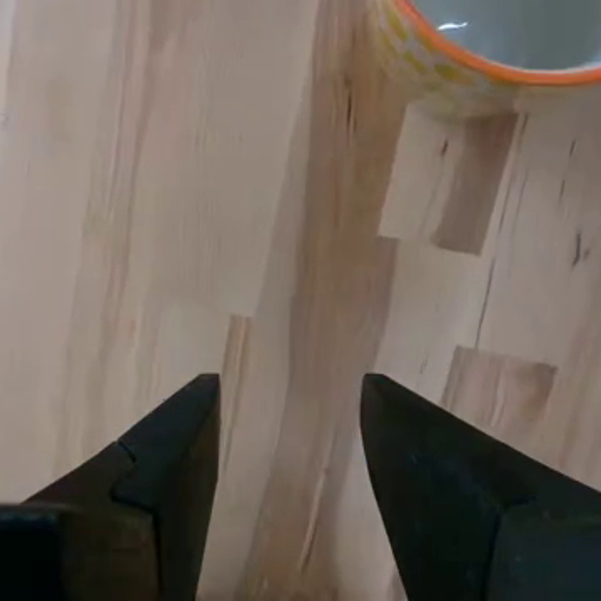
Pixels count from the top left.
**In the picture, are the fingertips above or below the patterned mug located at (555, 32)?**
below

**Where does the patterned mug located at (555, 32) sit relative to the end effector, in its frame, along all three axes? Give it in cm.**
right: 10.9 / up: 8.4 / forward: 13.8

